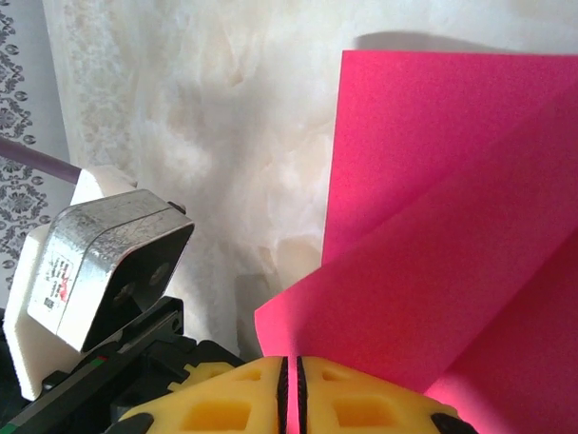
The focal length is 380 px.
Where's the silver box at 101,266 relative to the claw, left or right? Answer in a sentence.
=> From the hand's current position, the silver box at 101,266 is to the left.
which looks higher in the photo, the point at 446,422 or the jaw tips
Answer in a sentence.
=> In the photo, the jaw tips appear higher than the point at 446,422.
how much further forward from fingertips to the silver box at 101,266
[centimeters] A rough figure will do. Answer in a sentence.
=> Measured along the approach axis, the fingertips are short of the silver box at 101,266 by 2 centimeters.
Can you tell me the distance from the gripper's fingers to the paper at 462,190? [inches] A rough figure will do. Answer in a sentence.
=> Measured at the fingertips, my distance to the paper at 462,190 is 2 inches.
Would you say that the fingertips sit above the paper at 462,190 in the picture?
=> No.
